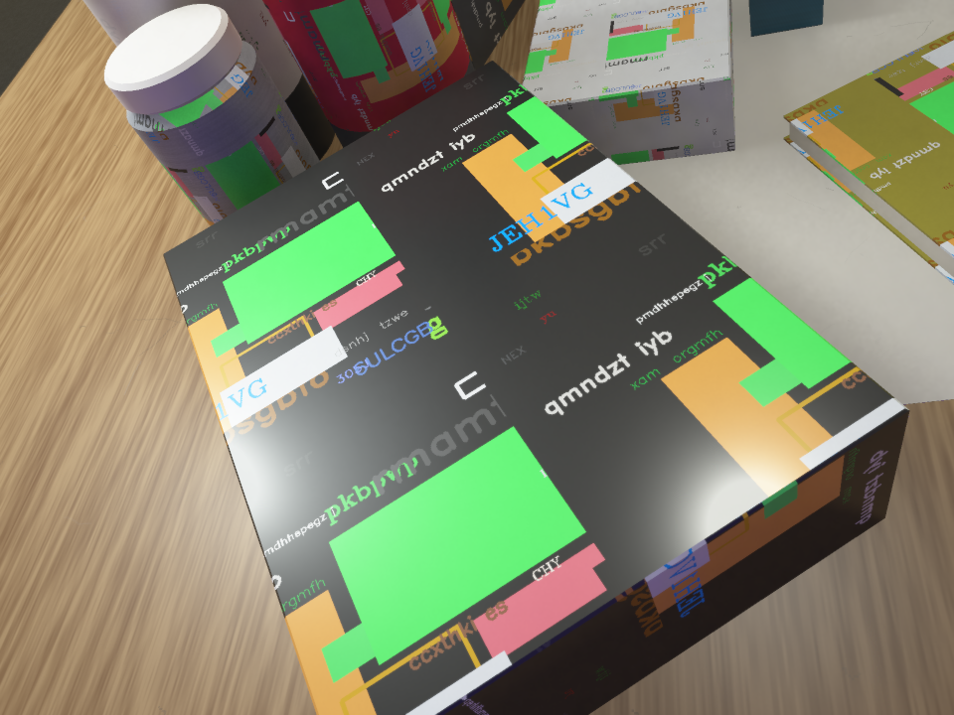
> What depth would a depth sensor at the camera report for the box at (514,415)?
about 8.6 inches
> How far does the spot at (285,241) lie from the point of view of this shot?
about 11.7 inches
> How distant is the jar at (208,109) from the box at (514,415)?
about 7.6 inches
